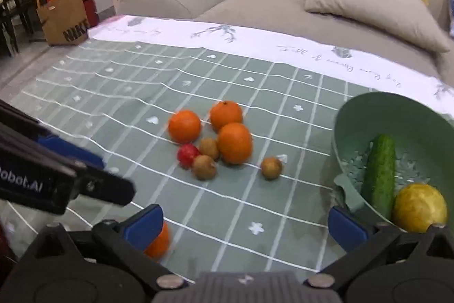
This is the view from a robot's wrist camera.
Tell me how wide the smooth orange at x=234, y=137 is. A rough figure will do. About 40 millimeters
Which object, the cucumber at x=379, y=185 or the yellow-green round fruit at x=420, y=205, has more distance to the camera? The cucumber
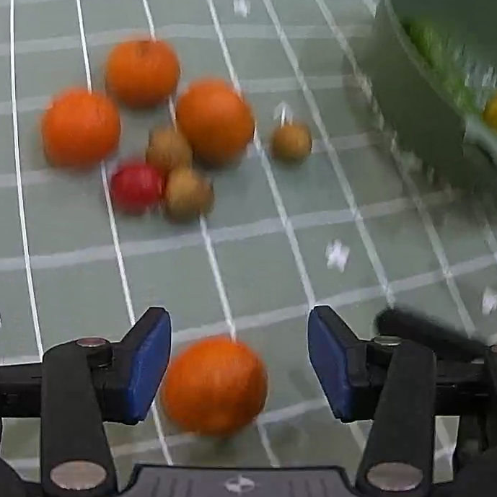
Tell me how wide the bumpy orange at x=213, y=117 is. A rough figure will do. About 37 millimeters
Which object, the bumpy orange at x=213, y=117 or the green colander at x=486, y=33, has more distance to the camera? The green colander
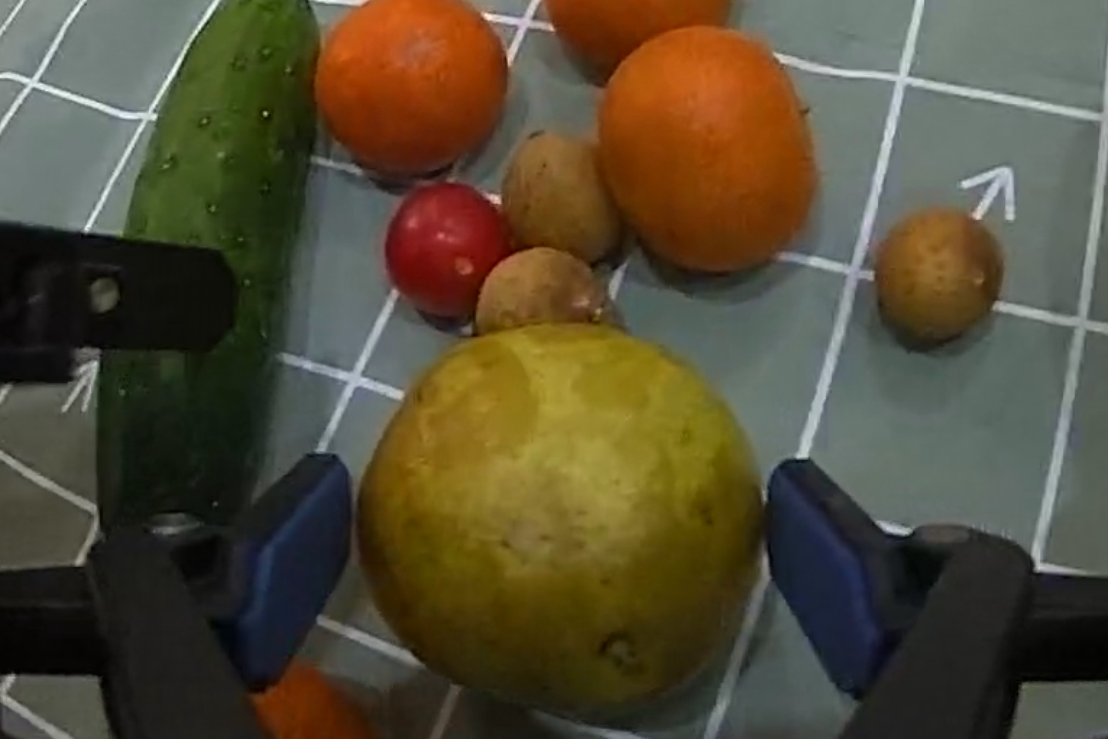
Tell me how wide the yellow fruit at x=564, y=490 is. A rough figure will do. About 59 millimeters
